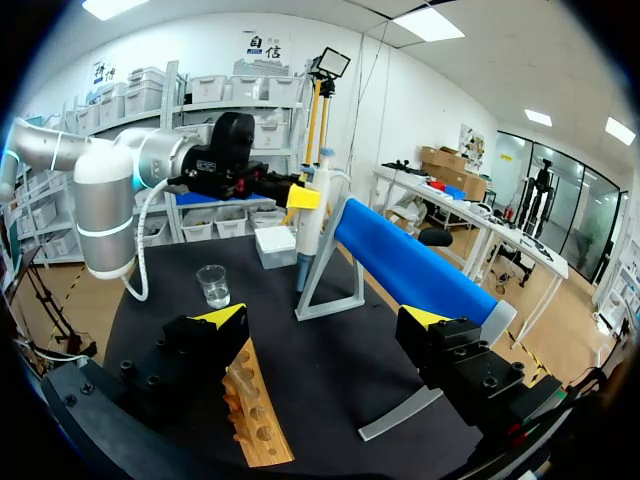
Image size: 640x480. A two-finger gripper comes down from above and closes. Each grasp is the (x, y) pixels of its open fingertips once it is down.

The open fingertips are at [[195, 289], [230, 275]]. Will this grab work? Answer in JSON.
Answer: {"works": true}

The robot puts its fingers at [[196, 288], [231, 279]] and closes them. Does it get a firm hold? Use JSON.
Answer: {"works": true}

